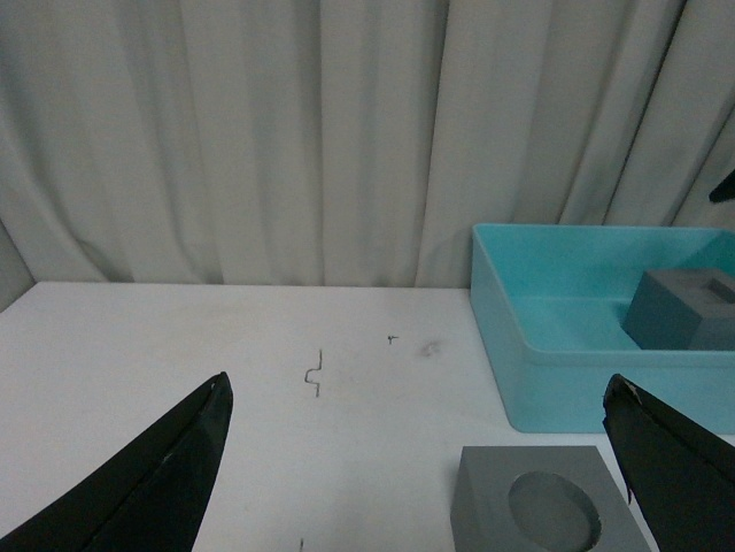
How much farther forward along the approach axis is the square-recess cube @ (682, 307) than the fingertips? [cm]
Approximately 28.9 centimeters
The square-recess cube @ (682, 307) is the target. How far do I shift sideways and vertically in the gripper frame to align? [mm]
296 millimeters to the right / 170 millimeters down
